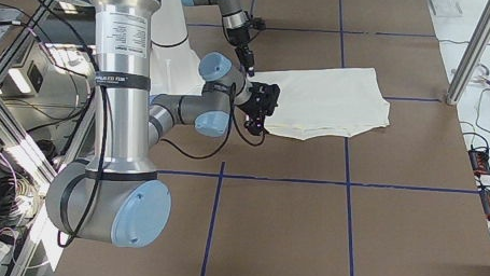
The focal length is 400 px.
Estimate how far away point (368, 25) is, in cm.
171.6
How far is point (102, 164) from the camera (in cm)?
63.8
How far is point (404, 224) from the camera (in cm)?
115.0
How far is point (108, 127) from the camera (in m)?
0.634
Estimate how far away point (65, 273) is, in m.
1.058
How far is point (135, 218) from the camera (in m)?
0.630
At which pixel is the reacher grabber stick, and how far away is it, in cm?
(478, 78), 166.1 cm
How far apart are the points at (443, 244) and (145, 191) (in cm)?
84.3
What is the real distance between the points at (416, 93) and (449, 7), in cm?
78.5
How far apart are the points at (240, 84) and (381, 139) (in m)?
0.558
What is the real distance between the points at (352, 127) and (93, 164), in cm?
91.8
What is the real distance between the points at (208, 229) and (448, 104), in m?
0.957
